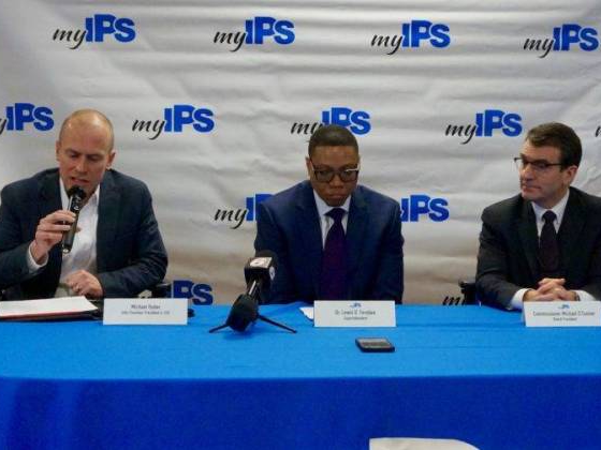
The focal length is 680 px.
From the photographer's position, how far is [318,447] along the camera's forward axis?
1444mm

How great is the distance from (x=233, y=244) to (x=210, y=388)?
232 centimetres

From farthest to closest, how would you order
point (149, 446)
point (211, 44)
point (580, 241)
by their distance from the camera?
point (211, 44) → point (580, 241) → point (149, 446)

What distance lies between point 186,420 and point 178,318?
2.10 ft

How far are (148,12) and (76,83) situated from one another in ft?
1.74

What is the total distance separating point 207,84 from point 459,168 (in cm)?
144

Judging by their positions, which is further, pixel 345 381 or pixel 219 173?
pixel 219 173

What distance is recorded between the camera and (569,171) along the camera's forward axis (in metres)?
2.73

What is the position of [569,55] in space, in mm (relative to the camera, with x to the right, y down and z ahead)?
(1473, -932, 3684)

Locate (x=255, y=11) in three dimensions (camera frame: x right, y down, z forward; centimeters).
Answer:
(-24, -114, 363)

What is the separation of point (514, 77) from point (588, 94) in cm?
42

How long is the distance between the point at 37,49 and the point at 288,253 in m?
1.84

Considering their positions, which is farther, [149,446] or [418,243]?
[418,243]

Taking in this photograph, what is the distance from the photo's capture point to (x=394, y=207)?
2913mm

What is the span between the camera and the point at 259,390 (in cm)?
142

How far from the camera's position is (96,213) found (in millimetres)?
2887

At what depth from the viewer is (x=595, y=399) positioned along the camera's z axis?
1477 mm

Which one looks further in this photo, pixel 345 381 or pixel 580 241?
pixel 580 241

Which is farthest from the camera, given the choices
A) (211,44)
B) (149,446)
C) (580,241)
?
(211,44)

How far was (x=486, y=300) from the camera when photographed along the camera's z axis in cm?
254

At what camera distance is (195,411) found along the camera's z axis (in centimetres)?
142

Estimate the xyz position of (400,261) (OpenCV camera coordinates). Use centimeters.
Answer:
(43, 16, 288)

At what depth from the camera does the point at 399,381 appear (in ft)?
4.71
